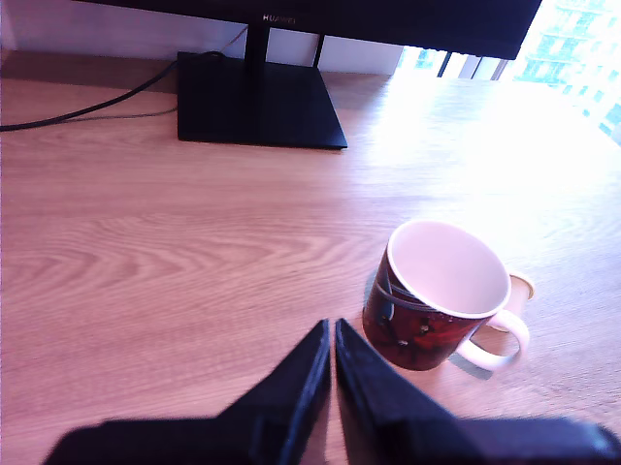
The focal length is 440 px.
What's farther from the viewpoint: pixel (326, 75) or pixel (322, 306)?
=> Pixel (326, 75) is farther.
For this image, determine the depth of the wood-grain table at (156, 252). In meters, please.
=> That's 0.344 m.
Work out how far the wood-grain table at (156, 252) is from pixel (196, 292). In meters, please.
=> It's about 0.049 m.
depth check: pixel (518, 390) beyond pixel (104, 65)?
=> no
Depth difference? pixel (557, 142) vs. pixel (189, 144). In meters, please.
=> Approximately 0.170 m.
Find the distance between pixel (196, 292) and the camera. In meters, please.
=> Around 0.326 m.
